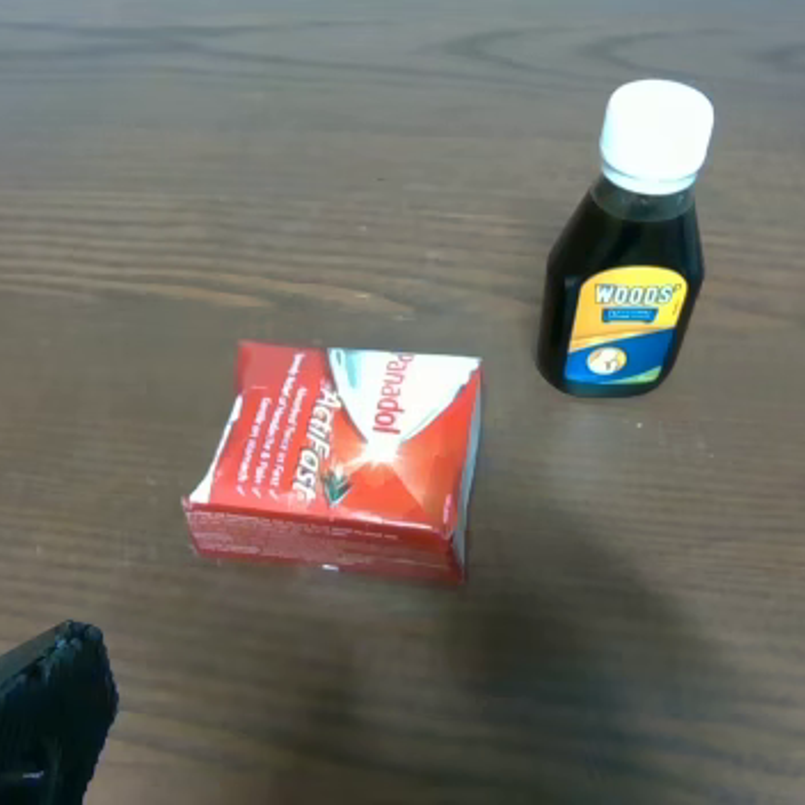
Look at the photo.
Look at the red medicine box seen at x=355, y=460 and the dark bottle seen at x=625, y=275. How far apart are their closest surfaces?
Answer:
32 millimeters
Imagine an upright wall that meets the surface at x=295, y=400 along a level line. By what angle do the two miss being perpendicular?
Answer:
1°
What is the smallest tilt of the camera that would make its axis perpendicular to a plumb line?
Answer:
50°
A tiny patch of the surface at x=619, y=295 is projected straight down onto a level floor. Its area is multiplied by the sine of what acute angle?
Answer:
1°
